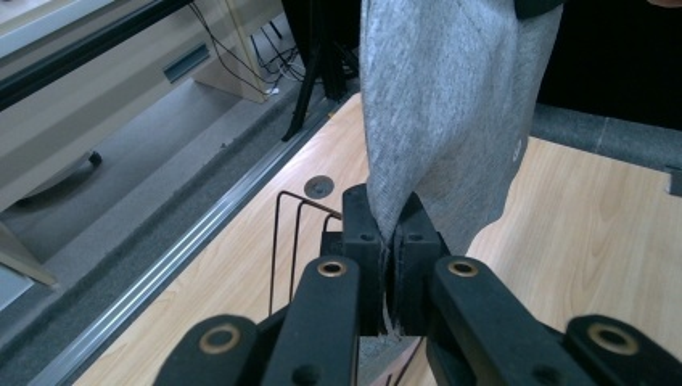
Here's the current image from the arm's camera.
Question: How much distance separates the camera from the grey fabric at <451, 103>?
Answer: 10.4 cm

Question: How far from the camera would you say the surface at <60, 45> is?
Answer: 99.6 cm

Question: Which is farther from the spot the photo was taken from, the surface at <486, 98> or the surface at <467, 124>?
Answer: The surface at <486, 98>

